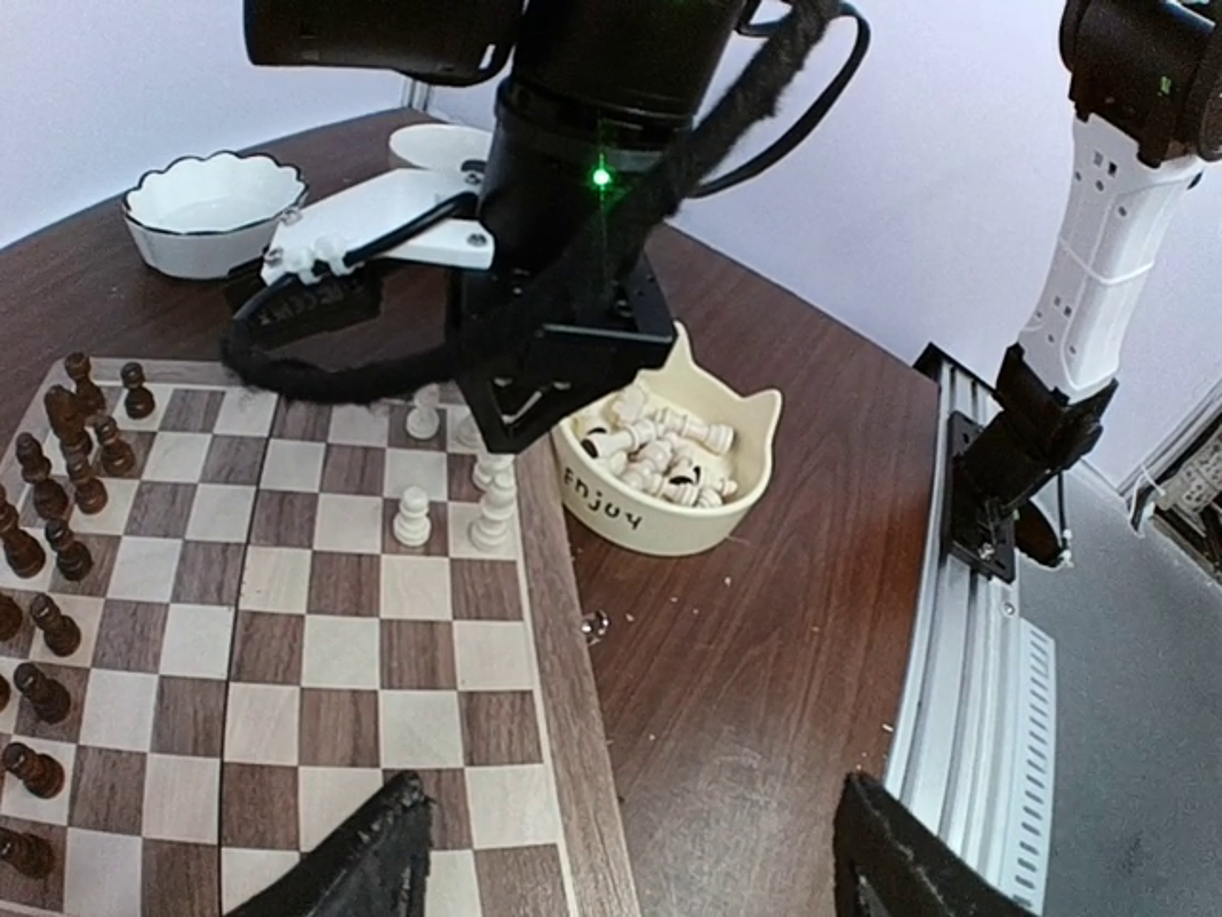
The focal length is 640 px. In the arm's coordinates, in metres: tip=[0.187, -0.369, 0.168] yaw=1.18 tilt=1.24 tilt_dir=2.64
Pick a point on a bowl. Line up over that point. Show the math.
Bowl: pixel (201, 243)
Where the gripper would land: (514, 904)
Offset right in the image ≈ -0.260 m
Offset up in the image ≈ 0.308 m
Image right, in the arm's axes = (cos(yaw), sin(yaw)) = (cos(1.18), sin(1.18)) = (0.381, 0.925)
Image up, in the arm's axes = (-sin(yaw), cos(yaw)) = (-0.925, 0.381)
Move = offset right · image right + offset up · image up = -0.260 · (0.381, 0.925) + 0.308 · (-0.925, 0.381) = (-0.384, -0.123) m
New position = tip + move = (0.187, -0.369) + (-0.384, -0.123) = (-0.197, -0.492) m
Distance to move = √((-0.384)² + (-0.123)²) = 0.403 m
Already lined up (within 0.02 m)? 0.403 ≥ 0.02, so no
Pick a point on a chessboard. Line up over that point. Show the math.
Chessboard: pixel (277, 658)
Where the gripper would land: (514, 904)
Offset right in the image ≈ -0.100 m
Offset up in the image ≈ 0.071 m
Image right, in the arm's axes = (cos(yaw), sin(yaw)) = (cos(1.18), sin(1.18)) = (0.381, 0.925)
Image up, in the arm's axes = (-sin(yaw), cos(yaw)) = (-0.925, 0.381)
Move = offset right · image right + offset up · image up = -0.100 · (0.381, 0.925) + 0.071 · (-0.925, 0.381) = (-0.104, -0.065) m
New position = tip + move = (0.187, -0.369) + (-0.104, -0.065) = (0.083, -0.434) m
Distance to move = √((-0.104)² + (-0.065)²) = 0.123 m
Already lined up (within 0.02 m)? 0.123 ≥ 0.02, so no
